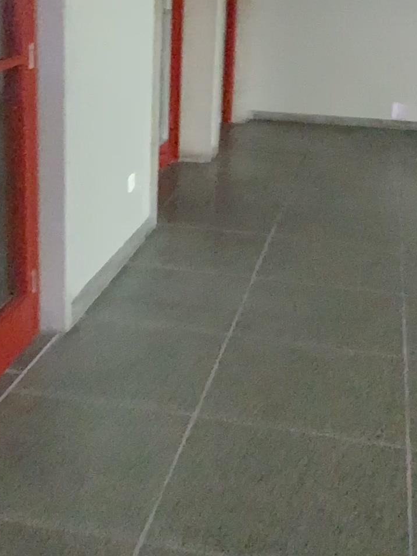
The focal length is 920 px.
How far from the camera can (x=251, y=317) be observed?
3.91 metres

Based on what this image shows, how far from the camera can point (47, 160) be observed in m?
3.40

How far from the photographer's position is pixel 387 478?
9.24ft

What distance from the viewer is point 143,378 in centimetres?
334

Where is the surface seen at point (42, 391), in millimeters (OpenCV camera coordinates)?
(-572, 388, 3226)

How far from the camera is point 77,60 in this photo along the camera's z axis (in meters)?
3.59

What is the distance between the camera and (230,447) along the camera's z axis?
293 centimetres

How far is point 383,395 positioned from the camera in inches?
130

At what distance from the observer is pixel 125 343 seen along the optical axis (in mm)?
3614

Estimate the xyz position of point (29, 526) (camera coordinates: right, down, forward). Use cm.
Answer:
(-47, 65, 251)

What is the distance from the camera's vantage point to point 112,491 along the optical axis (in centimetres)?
268

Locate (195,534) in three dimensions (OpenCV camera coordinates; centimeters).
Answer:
(-4, 67, 252)
